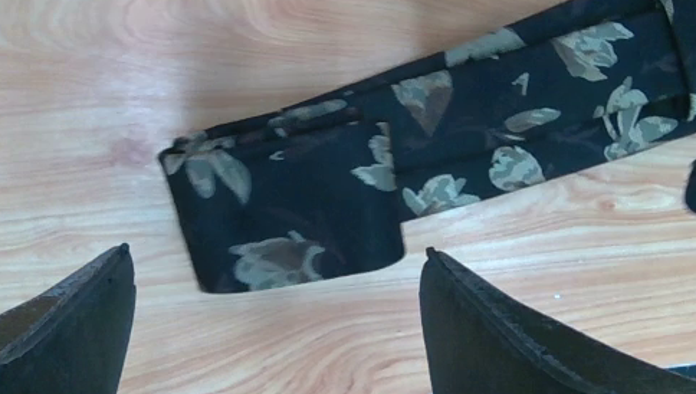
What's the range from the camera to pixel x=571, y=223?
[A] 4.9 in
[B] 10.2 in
B
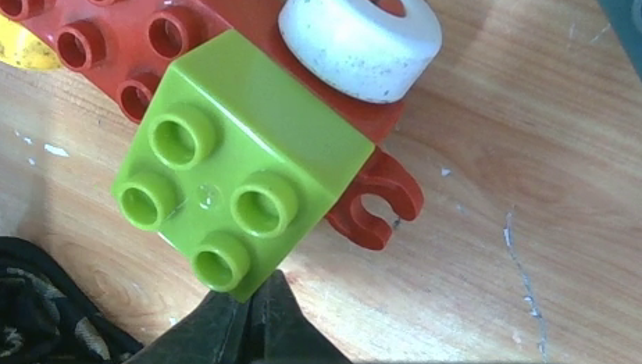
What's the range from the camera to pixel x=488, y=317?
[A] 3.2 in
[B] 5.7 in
B
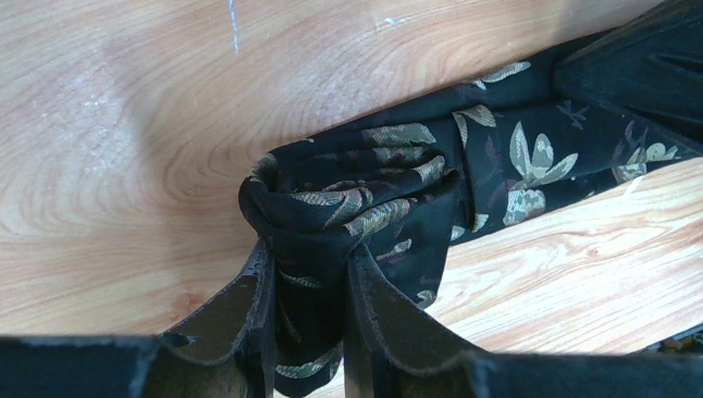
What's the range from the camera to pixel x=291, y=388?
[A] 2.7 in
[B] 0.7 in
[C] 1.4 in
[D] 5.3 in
D
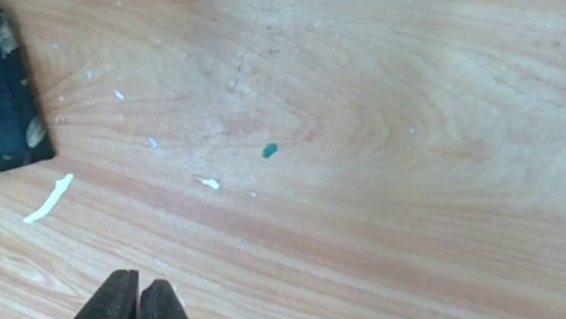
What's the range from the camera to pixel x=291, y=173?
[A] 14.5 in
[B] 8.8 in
B
